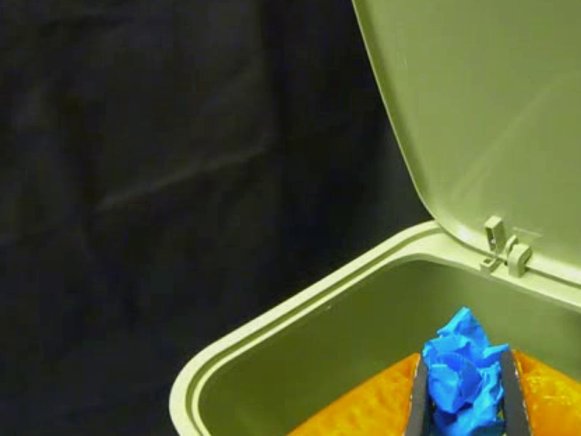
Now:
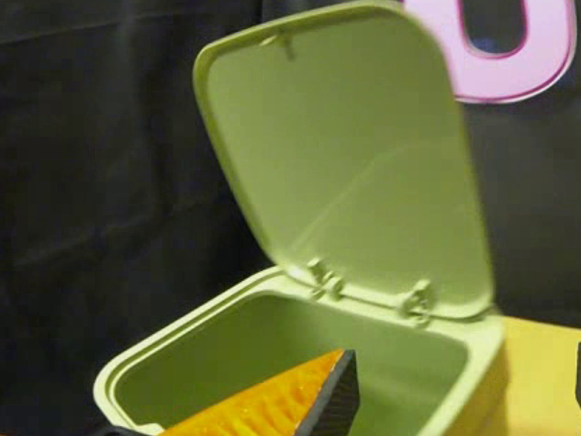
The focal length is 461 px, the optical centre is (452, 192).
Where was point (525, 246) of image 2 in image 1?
out of view
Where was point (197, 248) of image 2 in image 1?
[313, 177]
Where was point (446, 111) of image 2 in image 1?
moved
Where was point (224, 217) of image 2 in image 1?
[350, 149]
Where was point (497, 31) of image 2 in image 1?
out of view
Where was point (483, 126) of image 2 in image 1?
out of view
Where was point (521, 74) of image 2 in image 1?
out of view
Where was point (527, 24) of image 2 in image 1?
out of view
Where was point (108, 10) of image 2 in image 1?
out of view
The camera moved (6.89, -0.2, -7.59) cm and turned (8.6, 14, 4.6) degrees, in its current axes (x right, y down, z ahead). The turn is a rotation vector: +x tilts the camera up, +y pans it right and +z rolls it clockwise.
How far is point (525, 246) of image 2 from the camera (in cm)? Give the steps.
Same point in image 1: out of view, so can't triangulate
Depth by eye ≈ 75.6 cm
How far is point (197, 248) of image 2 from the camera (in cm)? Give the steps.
Same point in image 1: (313, 177)
Lens distortion: too large to triangulate
Depth by eye ≈ 78.7 cm
